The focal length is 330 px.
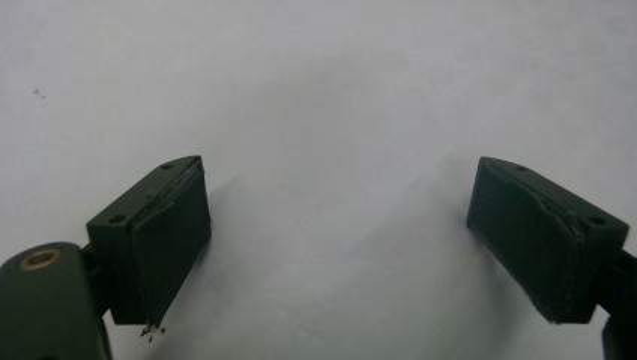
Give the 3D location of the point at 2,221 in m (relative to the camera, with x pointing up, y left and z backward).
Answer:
(-0.013, 0.098, -0.101)

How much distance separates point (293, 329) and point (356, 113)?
7.6cm

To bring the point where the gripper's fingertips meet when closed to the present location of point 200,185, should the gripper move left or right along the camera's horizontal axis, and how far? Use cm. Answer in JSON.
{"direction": "left", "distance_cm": 4.1}

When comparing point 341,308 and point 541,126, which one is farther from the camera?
point 541,126

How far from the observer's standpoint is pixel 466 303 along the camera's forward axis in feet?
0.310

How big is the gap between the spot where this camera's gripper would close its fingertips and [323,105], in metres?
0.032

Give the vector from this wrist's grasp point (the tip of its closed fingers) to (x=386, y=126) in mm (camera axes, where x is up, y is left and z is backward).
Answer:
(21, -15, -7)

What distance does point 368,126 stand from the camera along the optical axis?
0.118m

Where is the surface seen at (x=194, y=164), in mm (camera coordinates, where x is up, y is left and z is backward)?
(4, 32, -85)

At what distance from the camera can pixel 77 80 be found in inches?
4.85

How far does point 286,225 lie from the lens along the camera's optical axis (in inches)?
4.04

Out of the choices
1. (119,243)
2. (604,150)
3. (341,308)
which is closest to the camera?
(119,243)

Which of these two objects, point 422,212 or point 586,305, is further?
point 422,212

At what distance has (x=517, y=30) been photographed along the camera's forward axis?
14.0 centimetres

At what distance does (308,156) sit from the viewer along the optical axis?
0.112 metres

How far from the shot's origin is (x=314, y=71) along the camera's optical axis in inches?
5.02

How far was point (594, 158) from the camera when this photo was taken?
115 mm

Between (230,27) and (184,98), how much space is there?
39 millimetres

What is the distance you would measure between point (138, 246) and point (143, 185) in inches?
0.69

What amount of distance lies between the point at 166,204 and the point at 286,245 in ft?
0.132

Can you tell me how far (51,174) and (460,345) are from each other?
138 millimetres

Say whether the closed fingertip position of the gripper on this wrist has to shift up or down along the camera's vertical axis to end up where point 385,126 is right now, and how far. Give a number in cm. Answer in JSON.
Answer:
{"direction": "up", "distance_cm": 2.1}

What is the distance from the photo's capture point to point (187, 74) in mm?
125

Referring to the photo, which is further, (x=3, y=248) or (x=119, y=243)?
(x=3, y=248)

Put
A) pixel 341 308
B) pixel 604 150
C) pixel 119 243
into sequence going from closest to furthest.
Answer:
1. pixel 119 243
2. pixel 341 308
3. pixel 604 150

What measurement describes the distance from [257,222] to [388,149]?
0.168 feet

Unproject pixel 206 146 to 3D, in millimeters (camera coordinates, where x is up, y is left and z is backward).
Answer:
(12, 39, -113)
